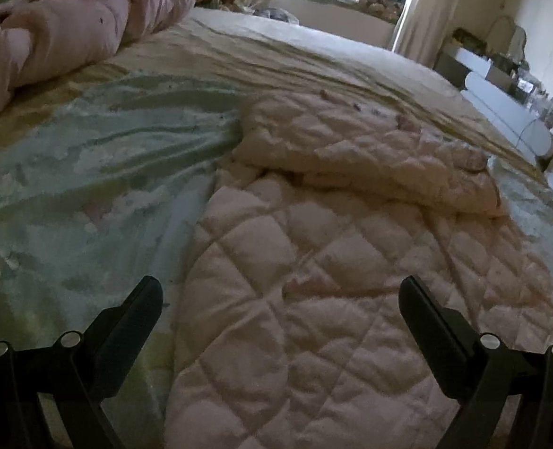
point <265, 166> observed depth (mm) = 374
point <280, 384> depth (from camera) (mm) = 189
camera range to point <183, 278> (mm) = 261
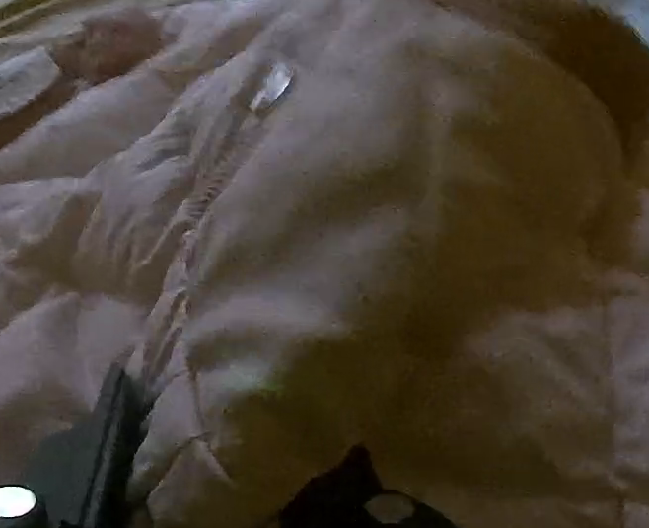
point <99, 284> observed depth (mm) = 162
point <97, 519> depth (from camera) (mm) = 70
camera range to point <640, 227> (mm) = 200
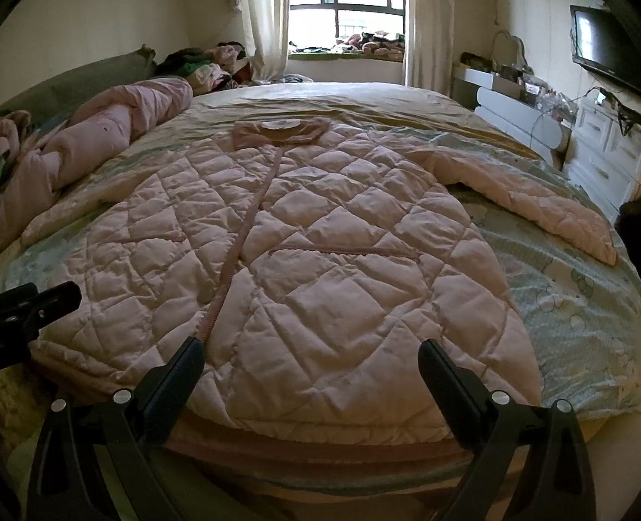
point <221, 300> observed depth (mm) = 203
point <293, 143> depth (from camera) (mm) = 507
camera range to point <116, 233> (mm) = 291
